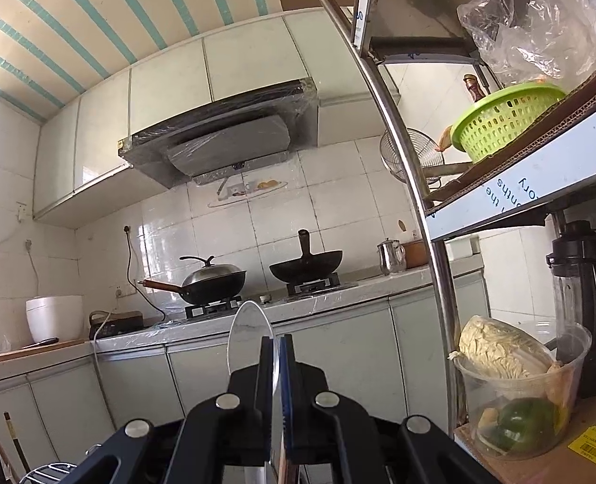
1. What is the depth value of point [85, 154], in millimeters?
About 1233 millimeters
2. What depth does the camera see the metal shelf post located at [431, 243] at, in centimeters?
About 46.1 centimeters
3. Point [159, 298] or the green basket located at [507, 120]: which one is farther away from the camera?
Point [159, 298]
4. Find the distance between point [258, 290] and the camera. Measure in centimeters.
About 148.9 centimeters
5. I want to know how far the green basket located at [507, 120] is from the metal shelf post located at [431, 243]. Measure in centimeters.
About 25.2 centimeters
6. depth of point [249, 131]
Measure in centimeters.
About 128.9 centimeters
